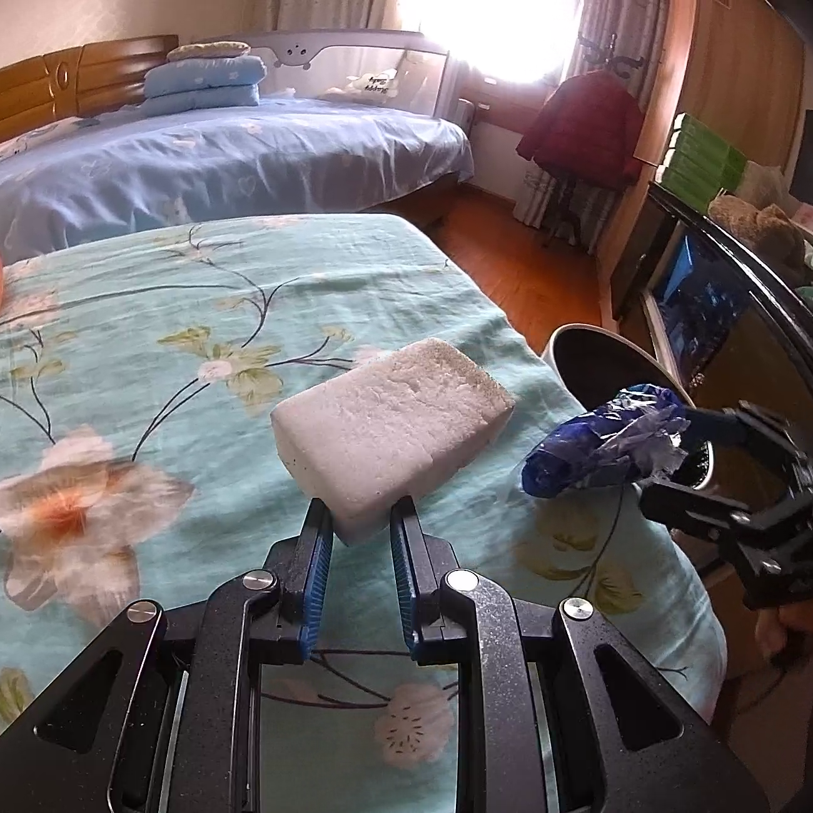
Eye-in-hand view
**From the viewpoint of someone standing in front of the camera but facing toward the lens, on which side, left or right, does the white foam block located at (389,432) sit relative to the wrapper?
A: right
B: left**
A

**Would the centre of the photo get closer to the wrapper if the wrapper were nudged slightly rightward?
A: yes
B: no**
B

